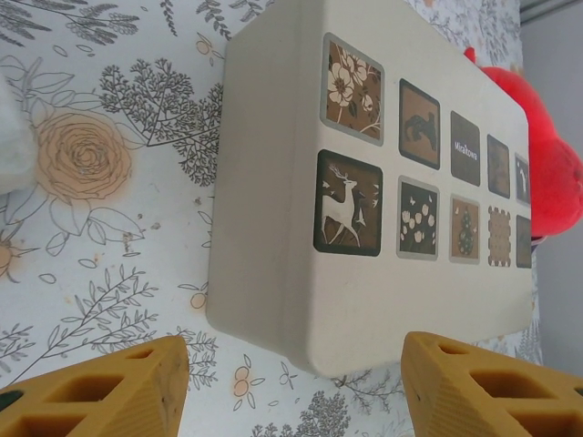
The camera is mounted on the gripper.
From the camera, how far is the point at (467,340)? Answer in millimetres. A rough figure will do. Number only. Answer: 205
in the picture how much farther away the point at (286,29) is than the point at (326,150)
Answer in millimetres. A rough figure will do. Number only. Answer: 22
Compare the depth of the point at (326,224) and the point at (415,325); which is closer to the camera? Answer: point at (326,224)
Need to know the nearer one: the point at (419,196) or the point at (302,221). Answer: point at (302,221)
